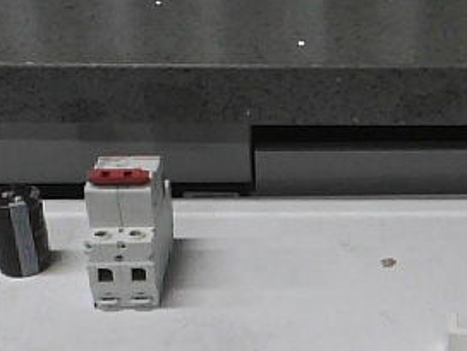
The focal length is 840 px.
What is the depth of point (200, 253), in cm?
51.6
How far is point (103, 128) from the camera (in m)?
0.557
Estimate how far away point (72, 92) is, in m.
0.531
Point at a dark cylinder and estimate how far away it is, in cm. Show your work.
Position in the image: (16, 210)
Edges: (9, 184), (28, 275)
Span in pixels = sqrt((28 - 9)^2 + (275 - 184)^2) = 93 px
Actual span ≈ 5.3 cm
Distance from the camera = focal length * actual span / span in pixels = 840 * 5.3 / 93 = 47.9 cm
